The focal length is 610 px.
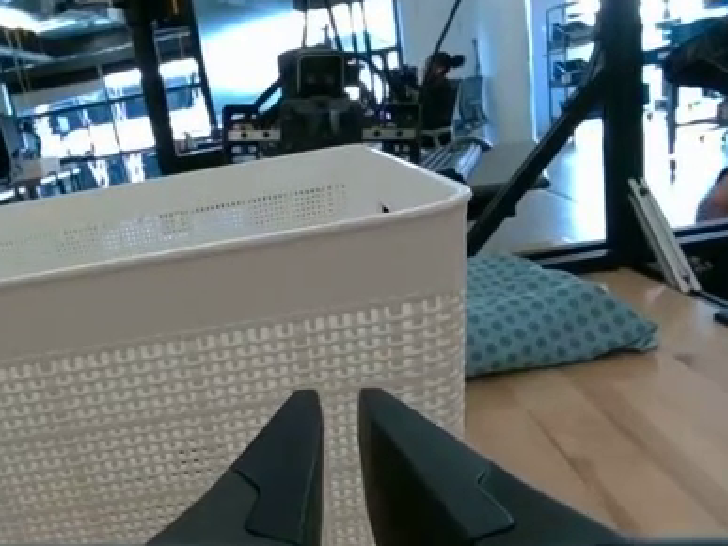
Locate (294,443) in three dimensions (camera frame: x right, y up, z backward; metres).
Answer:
(-0.009, -0.023, -0.081)

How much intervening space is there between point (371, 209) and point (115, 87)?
5.290m

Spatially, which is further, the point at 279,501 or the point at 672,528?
the point at 672,528

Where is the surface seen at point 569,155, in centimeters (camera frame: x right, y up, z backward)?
(26.4, 15.3, -85.0)

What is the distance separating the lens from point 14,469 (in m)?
0.170

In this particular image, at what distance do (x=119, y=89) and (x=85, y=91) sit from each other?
28.6 centimetres

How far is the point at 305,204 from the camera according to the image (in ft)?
1.427

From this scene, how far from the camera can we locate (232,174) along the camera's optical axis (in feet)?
1.409

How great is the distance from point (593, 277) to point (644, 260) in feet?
0.197

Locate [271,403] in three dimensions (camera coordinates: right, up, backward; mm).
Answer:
(-27, -38, -176)

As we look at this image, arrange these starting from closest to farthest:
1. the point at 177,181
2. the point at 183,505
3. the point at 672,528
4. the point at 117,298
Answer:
the point at 117,298, the point at 183,505, the point at 672,528, the point at 177,181

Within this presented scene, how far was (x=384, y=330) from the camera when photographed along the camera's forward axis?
0.574ft

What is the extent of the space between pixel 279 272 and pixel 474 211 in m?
0.955

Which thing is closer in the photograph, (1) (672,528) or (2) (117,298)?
(2) (117,298)

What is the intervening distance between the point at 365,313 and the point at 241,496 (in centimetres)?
10.9

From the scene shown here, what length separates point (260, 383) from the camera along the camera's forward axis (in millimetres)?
173

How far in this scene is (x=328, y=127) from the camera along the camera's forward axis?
53.2cm

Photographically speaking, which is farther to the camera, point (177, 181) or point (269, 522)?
point (177, 181)

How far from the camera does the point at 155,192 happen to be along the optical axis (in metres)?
0.424

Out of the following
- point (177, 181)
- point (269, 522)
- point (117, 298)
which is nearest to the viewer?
point (269, 522)

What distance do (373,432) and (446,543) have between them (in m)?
0.028

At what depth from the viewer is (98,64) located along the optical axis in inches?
194.61

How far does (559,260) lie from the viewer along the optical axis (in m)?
0.808
